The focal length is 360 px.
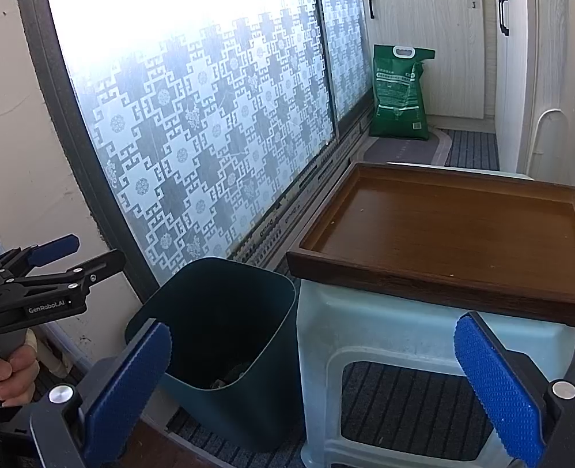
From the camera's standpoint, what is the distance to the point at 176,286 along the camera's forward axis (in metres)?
0.572

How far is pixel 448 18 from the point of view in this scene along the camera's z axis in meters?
1.162

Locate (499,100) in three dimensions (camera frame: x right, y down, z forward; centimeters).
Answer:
(82.0, -51.4, 112.7)

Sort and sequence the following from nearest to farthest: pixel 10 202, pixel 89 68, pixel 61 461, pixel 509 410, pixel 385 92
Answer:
pixel 61 461, pixel 509 410, pixel 10 202, pixel 89 68, pixel 385 92

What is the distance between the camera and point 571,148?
17.09 inches

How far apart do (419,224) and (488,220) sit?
0.072m

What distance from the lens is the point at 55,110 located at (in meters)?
0.370

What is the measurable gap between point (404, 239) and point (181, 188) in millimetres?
469

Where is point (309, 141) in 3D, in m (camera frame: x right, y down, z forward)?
(0.069, -0.294, 1.097)

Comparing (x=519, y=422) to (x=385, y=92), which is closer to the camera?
(x=519, y=422)

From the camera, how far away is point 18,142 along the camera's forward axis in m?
0.320

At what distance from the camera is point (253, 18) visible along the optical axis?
731 mm

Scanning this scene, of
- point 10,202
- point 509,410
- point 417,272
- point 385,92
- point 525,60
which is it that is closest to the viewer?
point 509,410

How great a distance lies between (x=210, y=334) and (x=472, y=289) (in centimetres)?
53.7

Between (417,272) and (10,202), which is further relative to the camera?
(10,202)

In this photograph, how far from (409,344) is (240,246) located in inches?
24.39

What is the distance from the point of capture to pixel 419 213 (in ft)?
1.095

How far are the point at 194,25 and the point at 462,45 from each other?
3.868 feet

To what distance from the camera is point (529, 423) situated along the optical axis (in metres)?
0.060

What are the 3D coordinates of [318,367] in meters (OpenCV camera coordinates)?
(0.030, 0.135, 0.340)

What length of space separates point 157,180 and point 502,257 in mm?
543

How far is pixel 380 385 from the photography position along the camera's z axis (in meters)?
0.638

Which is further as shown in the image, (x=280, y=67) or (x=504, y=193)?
(x=280, y=67)
